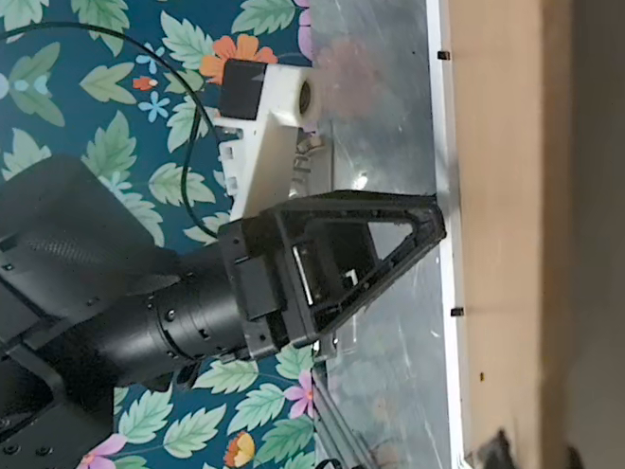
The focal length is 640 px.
Q: So how far away from us is the point at x=232, y=45 in this picture?
A: 0.840 m.
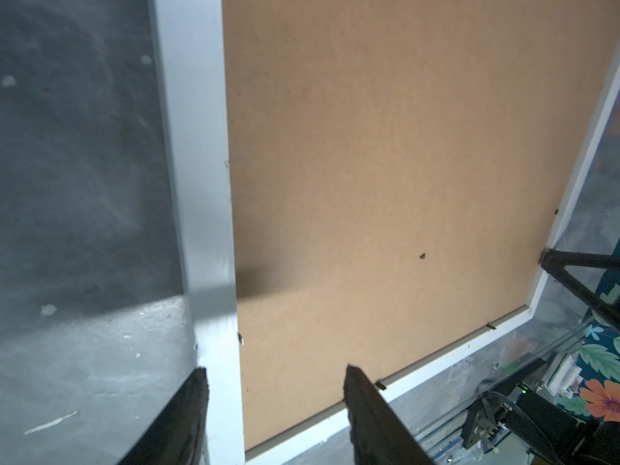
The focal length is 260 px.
Q: So how far away from us is the point at x=81, y=233 in this picture?
A: 0.086 m.
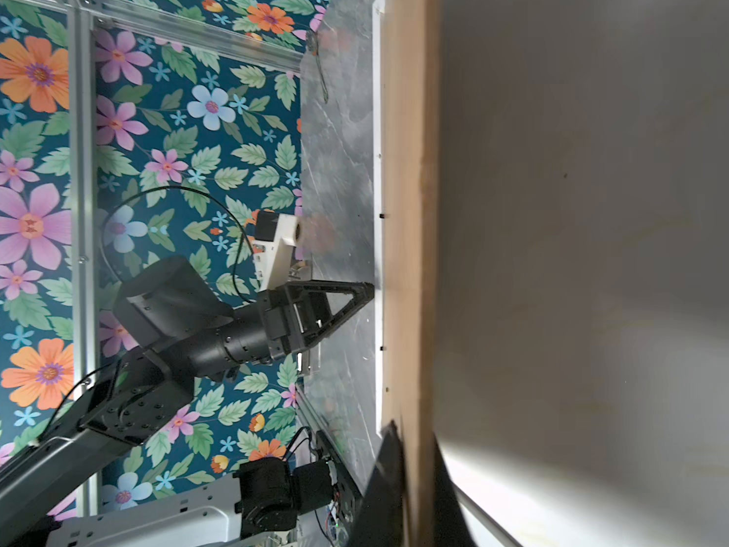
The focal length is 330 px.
Q: So how far away from us is the point at x=614, y=349 in this picture?
A: 0.157 m.
